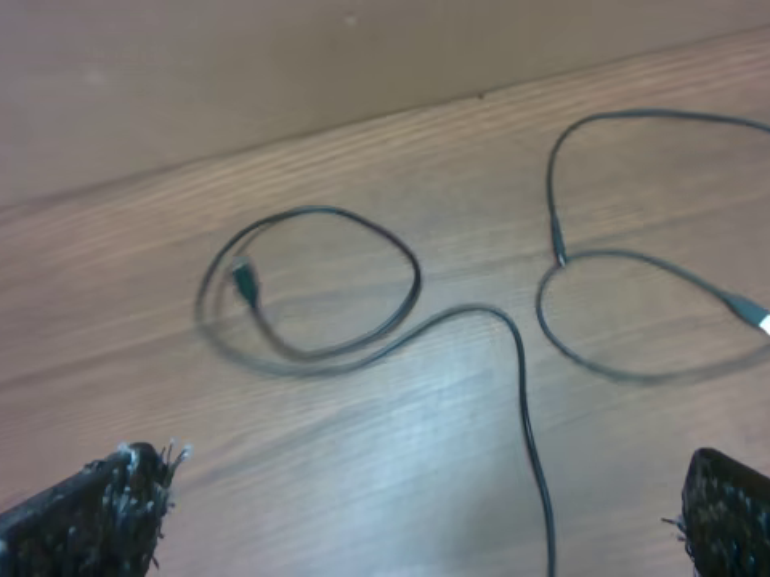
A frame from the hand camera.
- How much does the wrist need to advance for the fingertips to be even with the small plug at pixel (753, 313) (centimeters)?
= 28.4
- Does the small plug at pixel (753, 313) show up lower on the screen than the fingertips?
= no
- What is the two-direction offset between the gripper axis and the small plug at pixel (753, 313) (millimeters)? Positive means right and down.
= [+245, +113]
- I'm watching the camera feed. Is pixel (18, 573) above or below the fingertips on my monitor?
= below
